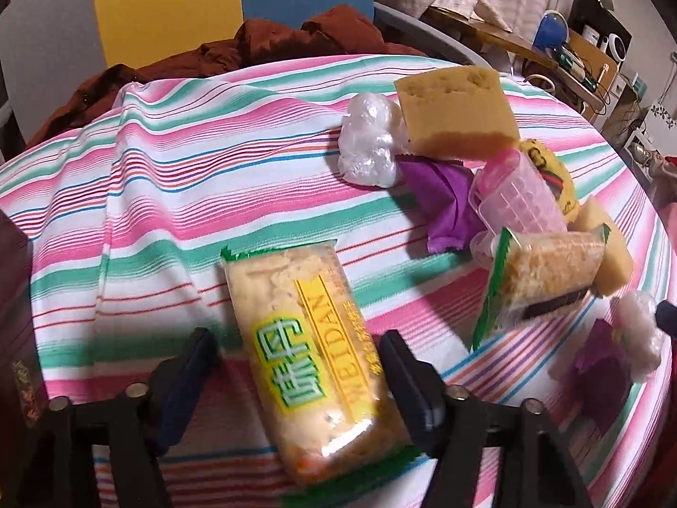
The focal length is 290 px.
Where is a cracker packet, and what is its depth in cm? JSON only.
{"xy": [317, 359], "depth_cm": 9.7}
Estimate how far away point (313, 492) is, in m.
0.084
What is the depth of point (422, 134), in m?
0.138
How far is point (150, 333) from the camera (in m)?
0.114
